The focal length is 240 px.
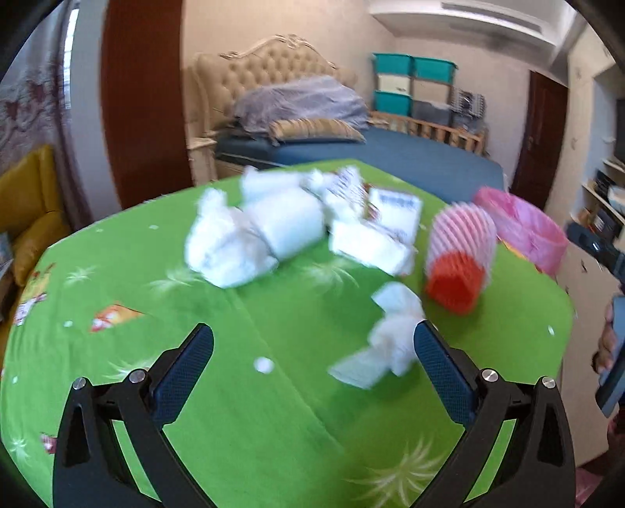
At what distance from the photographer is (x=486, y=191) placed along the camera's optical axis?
0.427 m

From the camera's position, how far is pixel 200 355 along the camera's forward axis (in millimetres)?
91

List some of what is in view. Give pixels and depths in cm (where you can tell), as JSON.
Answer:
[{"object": "green tablecloth", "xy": [273, 390], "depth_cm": 15.0}, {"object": "pink-lined bin", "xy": [523, 227]}, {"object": "small carton", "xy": [394, 213], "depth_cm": 23.1}]

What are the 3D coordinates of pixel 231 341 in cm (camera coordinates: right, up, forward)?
(-6.9, -6.8, 18.0)

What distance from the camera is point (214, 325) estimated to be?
0.190 m

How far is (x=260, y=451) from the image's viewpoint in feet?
0.373

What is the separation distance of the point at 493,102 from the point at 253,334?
14.168 feet

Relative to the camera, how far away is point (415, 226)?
231mm

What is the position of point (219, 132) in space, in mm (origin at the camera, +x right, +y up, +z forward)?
(-778, 1023, 1661)

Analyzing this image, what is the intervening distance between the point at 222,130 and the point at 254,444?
2074 millimetres

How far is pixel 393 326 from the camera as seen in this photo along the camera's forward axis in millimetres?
155

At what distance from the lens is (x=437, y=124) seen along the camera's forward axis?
2551 mm

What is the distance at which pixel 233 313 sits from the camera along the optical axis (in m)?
0.202

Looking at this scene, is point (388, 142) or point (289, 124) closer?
point (289, 124)

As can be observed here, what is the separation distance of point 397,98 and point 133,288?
12.071 ft

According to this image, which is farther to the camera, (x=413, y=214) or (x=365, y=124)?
(x=365, y=124)

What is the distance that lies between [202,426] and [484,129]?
11.523ft

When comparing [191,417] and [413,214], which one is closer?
[191,417]
